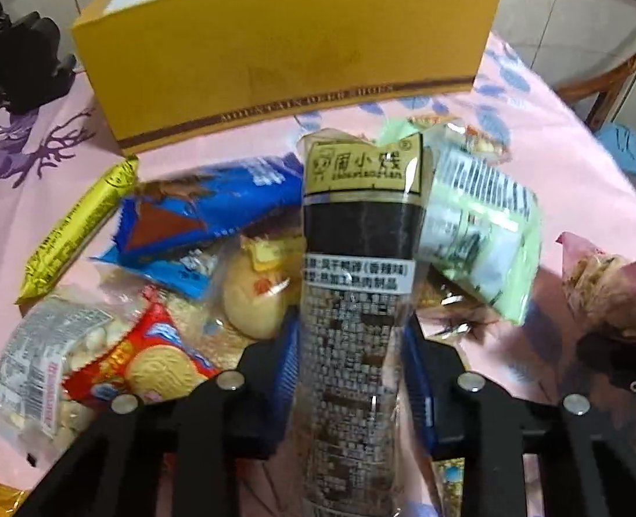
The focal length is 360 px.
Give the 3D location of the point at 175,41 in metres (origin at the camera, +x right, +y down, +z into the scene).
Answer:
(-0.097, -0.137, 0.188)

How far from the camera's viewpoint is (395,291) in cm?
9.5

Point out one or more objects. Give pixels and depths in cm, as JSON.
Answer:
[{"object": "blue pack", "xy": [209, 209], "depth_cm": 16.3}, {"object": "open yellow box", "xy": [284, 45], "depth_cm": 21.4}, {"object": "red biscuit pack", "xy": [146, 365], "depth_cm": 12.7}, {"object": "yellow bar", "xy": [77, 224], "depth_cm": 19.9}]

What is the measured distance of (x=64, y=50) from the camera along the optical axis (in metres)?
0.339

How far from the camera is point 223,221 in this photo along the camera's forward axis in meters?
0.164

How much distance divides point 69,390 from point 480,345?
0.198 meters

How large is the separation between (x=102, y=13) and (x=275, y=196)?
231 millimetres

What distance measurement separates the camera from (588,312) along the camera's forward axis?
0.123 metres

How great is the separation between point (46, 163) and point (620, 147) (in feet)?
3.409

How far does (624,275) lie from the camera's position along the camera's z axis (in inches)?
4.16

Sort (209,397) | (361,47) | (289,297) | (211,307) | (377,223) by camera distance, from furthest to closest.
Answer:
(361,47), (211,307), (289,297), (377,223), (209,397)

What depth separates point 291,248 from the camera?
0.479 feet

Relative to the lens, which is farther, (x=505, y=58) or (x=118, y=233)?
(x=505, y=58)

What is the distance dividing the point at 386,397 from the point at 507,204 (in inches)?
4.99

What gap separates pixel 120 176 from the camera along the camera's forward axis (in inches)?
8.53

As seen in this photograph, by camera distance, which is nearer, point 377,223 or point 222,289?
point 377,223

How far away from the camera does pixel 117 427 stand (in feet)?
0.206

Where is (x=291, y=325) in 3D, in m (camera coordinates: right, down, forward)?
(-0.008, 0.020, 0.109)
